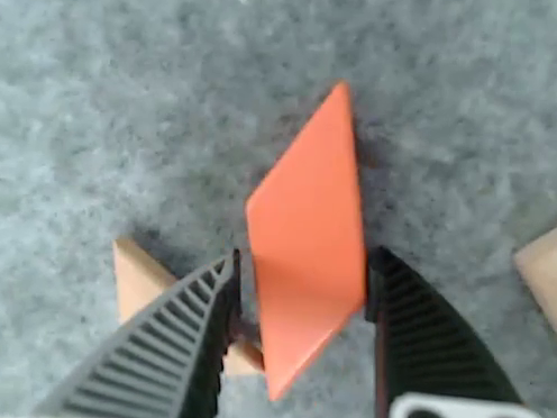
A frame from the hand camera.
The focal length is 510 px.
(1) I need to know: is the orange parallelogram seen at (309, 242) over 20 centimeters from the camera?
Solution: no
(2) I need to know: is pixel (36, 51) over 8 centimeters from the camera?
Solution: yes
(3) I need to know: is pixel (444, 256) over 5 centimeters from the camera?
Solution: yes
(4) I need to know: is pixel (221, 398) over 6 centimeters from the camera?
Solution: yes
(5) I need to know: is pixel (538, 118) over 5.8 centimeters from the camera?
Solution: yes
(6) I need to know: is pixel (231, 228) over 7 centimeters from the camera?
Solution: yes
